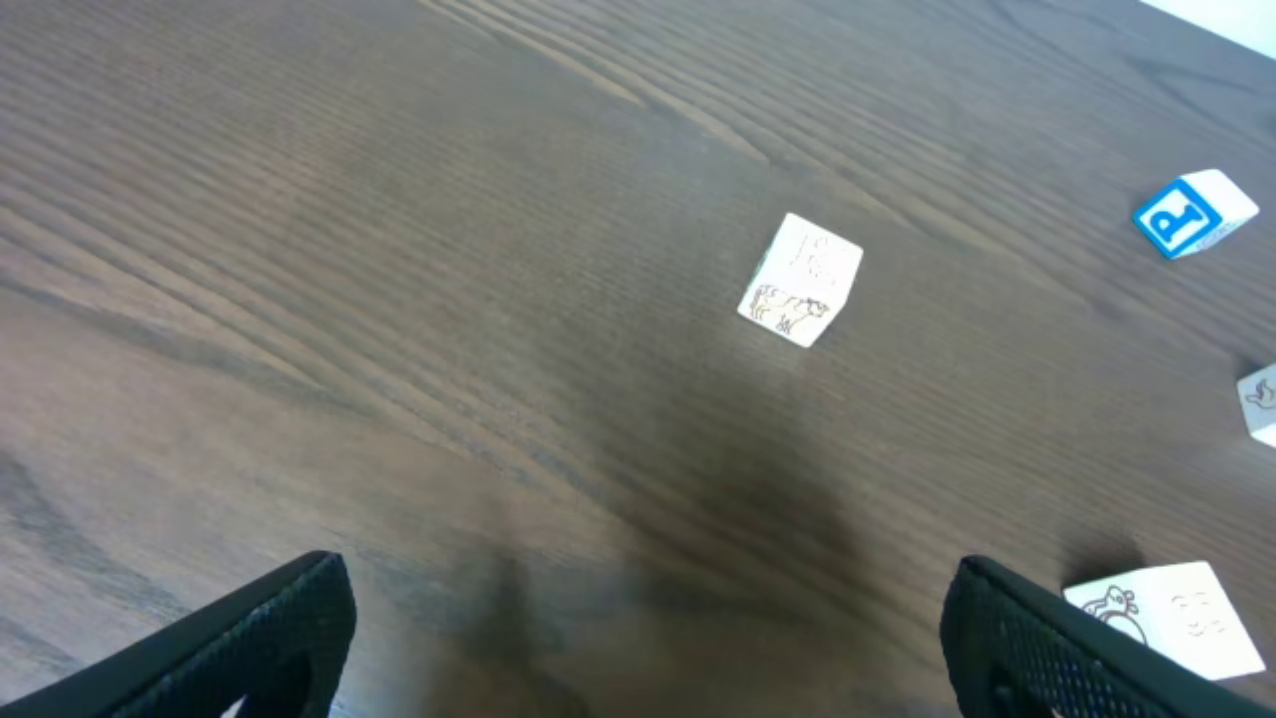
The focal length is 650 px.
> Would a ruler show the white block seen at [802, 280] as wider than 0.02 m? True or false?
true
> Which is nearer in depth, the blue-marked block seen at [1193, 210] or the white block seen at [802, 280]?
the white block
> Estimate the real-world distance between the white block seen at [802, 280] and the blue-marked block seen at [1193, 210]. In m, please.
0.228 m
